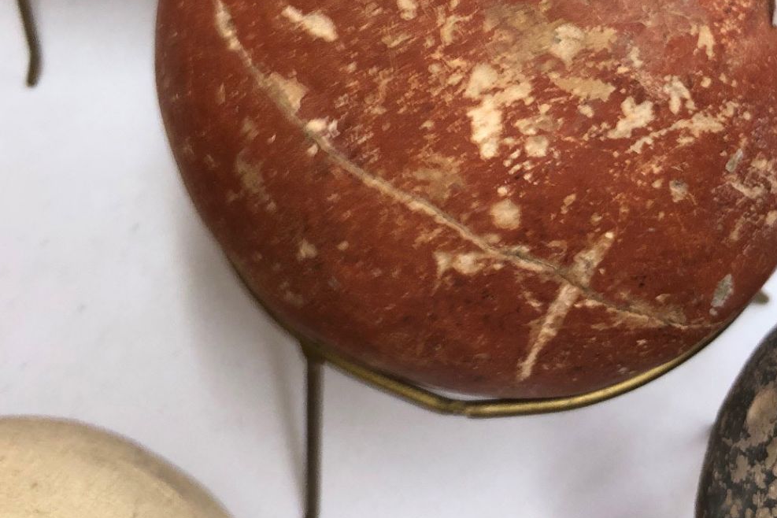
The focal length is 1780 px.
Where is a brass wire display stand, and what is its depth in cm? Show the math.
Position in the image: (438, 404)
Edges: (307, 431), (760, 299)
Span in the image = √((760 - 307)² + (431 - 299)²) = 472 px
True span ≈ 9.1 cm
Distance = focal length · true span / span in the image = 1780 · 9.1 / 472 = 34.3 cm
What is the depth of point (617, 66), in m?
0.299
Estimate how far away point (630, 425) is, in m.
0.435
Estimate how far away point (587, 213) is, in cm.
30.1
